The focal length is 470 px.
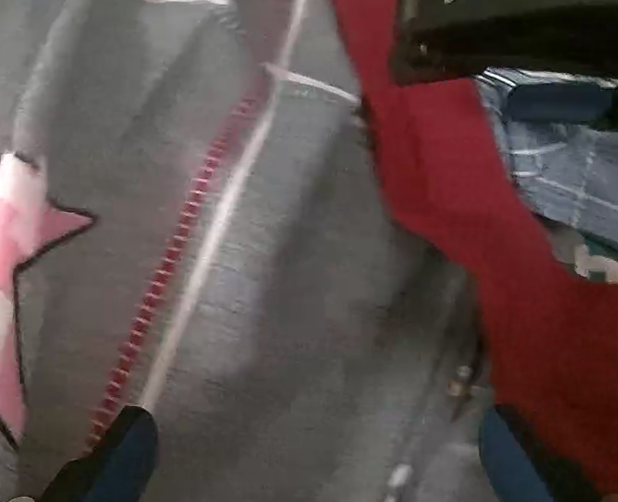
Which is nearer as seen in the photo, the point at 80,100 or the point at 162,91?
the point at 80,100

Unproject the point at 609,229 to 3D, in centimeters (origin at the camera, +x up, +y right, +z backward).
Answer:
(1.9, 22.4, -30.2)

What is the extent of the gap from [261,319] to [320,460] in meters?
0.059

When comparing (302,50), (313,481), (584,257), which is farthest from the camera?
(584,257)

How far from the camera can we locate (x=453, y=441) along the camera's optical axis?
0.173 metres

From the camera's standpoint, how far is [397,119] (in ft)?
0.751

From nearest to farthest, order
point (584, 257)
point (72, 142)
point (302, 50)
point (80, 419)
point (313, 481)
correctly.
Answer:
point (80, 419), point (72, 142), point (313, 481), point (302, 50), point (584, 257)

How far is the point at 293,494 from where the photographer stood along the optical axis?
0.502ft

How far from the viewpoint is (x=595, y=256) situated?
289 millimetres

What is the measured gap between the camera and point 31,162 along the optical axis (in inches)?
4.71

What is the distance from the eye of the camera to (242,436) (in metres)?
0.146

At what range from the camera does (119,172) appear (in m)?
0.151

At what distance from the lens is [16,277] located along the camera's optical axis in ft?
0.346

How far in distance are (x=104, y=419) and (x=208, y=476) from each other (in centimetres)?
3.9

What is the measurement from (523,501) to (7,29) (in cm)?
24.8

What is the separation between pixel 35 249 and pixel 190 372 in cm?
6.0

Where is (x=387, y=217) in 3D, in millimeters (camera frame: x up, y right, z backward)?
(16, 37, -220)

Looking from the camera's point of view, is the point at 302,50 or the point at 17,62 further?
the point at 302,50

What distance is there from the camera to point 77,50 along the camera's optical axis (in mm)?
153

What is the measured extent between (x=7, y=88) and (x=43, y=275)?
0.089m

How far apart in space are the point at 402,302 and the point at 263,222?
0.277 feet

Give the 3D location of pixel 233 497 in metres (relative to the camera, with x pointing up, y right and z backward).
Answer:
(-0.080, -0.025, -0.139)

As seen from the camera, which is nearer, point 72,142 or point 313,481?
point 72,142
